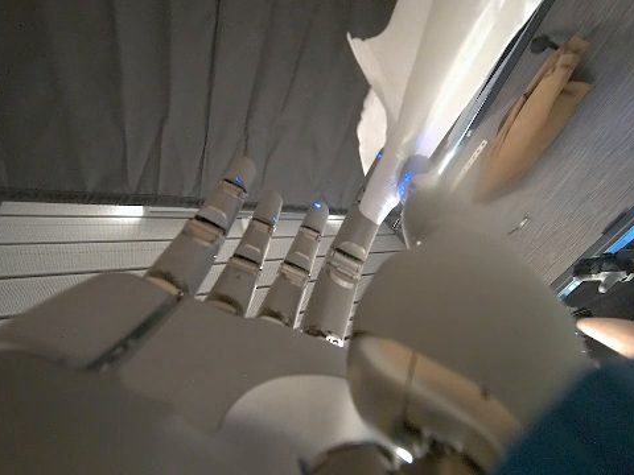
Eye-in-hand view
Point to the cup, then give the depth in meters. Not in view.
Distance, the point at column 609, row 155 to the point at column 618, row 54 (meters)? Around 0.43 m.
I need the actual distance from the point at column 499, row 135 to the point at column 543, row 102, not the on-screen one. Report lengths in meters. Around 0.25 m.
is the tissue seen at column 416, row 119 further away than 0.2 m from cam
True or false? False.
